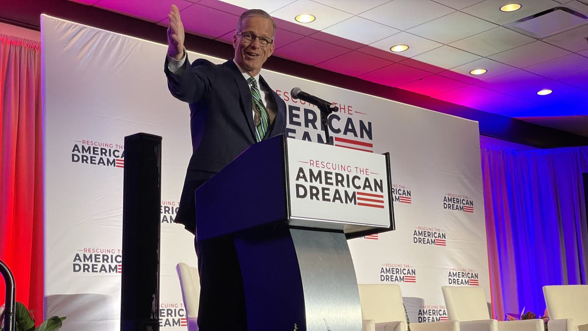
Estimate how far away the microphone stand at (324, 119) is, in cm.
185.5
